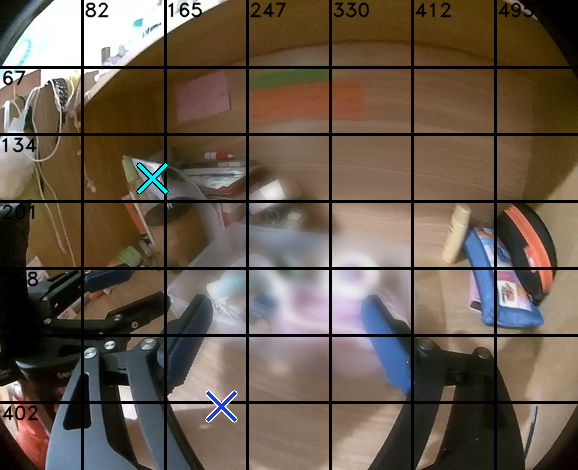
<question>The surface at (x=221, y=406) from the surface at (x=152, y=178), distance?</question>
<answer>Roughly 12.4 inches</answer>
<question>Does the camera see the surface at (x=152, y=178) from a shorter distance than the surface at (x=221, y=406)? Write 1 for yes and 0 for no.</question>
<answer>0</answer>
